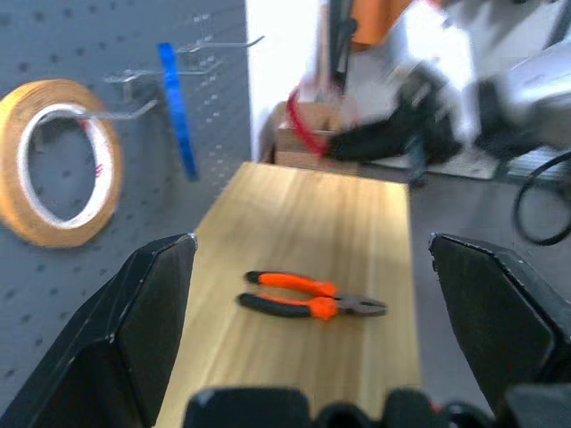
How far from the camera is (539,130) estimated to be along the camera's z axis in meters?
0.238

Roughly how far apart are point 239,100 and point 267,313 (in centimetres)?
37.3

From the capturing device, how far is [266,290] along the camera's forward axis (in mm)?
399

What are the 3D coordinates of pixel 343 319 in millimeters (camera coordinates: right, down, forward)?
(62, 110, 370)

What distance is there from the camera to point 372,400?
303mm

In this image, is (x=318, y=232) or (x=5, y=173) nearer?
(x=5, y=173)

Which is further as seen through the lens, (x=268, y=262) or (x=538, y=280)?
(x=268, y=262)

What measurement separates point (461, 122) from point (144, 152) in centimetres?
27.3

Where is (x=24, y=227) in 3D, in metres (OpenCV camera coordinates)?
(-0.152, 0.007, 0.202)

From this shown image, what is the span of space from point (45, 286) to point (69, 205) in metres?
0.058

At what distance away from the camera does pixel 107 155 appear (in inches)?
10.56

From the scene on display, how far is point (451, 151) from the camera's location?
0.253 m

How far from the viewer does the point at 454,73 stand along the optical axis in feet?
0.787

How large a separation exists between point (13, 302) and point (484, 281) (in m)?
0.261

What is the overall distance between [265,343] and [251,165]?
0.367 m

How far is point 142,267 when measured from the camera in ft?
0.243

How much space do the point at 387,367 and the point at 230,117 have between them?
1.388ft

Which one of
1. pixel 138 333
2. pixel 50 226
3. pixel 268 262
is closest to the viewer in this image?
pixel 138 333

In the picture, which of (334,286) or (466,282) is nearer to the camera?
(466,282)

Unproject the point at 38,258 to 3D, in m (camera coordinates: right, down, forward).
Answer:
(-0.165, 0.029, 0.232)

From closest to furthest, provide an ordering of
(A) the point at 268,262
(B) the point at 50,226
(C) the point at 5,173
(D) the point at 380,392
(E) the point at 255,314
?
(C) the point at 5,173, (B) the point at 50,226, (D) the point at 380,392, (E) the point at 255,314, (A) the point at 268,262

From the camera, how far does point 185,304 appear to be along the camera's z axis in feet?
0.311

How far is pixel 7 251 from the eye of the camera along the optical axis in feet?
0.688
